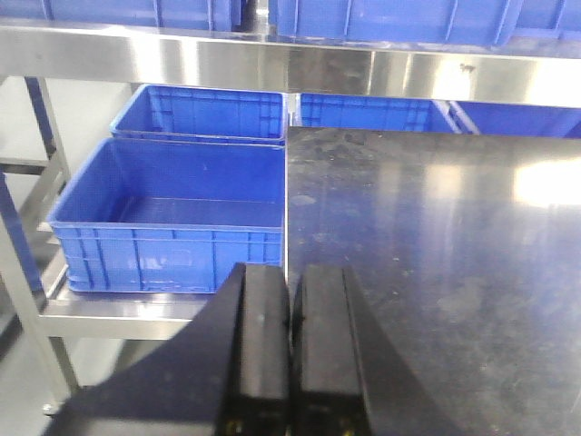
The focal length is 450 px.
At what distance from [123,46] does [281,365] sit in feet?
1.754

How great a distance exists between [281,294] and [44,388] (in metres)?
1.281

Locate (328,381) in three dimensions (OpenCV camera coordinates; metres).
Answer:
(0.008, 0.031, 0.076)

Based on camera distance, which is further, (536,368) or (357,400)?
(536,368)

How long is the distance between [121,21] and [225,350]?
0.587 metres

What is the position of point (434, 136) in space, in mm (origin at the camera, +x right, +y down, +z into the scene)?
(199, -79, 587)

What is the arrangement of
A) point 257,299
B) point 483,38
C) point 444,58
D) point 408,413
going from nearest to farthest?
point 408,413 → point 257,299 → point 444,58 → point 483,38

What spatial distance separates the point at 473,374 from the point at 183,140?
0.876m

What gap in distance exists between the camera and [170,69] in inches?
21.83

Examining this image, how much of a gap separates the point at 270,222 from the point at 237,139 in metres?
0.213

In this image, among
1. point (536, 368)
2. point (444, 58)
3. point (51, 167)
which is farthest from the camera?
point (51, 167)

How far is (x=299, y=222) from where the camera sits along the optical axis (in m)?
0.426

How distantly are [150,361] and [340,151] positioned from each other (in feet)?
1.606

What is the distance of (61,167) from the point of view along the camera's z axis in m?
1.485

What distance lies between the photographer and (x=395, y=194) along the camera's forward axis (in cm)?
47.4

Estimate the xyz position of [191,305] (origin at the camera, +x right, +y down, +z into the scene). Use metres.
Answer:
(-0.170, 0.205, 0.854)

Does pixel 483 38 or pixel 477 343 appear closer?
pixel 477 343

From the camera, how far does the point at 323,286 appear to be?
0.106 metres

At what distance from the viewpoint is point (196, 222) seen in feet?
3.516

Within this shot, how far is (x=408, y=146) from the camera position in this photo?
563mm

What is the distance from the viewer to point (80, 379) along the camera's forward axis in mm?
1167

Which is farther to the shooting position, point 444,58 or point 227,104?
point 227,104

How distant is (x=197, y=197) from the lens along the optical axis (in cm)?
114.4
